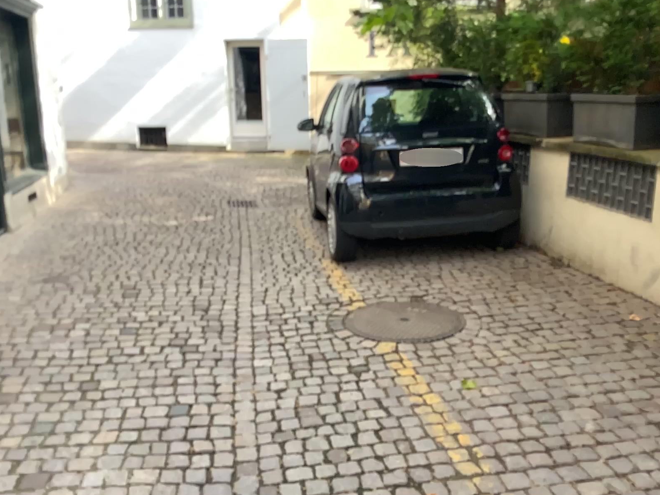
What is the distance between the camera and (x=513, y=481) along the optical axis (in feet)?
7.65

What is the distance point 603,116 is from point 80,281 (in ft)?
12.8

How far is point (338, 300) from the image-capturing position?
4.31 m

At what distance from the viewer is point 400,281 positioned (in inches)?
183

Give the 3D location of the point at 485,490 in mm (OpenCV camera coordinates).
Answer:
(538, 844, 2281)

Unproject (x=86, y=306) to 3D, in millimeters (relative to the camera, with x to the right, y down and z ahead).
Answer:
(-1560, 379, 4126)

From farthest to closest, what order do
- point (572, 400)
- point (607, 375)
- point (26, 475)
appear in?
point (607, 375), point (572, 400), point (26, 475)

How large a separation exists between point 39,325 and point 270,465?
201 centimetres

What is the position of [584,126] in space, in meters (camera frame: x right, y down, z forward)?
(1.85, -0.89, 4.81)

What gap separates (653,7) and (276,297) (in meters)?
3.12

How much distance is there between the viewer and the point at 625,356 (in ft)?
10.8

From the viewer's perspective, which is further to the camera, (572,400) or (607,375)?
(607,375)

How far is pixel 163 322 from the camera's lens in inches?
154

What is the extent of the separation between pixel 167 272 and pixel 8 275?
116cm

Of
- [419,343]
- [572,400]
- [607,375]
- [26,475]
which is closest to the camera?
[26,475]

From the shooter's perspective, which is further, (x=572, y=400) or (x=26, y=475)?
(x=572, y=400)

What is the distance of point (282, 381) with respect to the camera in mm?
3164

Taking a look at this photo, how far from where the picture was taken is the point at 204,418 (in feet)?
9.19

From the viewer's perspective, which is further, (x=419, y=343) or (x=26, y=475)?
(x=419, y=343)

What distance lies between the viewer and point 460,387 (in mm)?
3047

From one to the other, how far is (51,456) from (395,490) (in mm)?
1307

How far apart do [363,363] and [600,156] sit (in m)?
2.43

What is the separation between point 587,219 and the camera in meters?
4.74
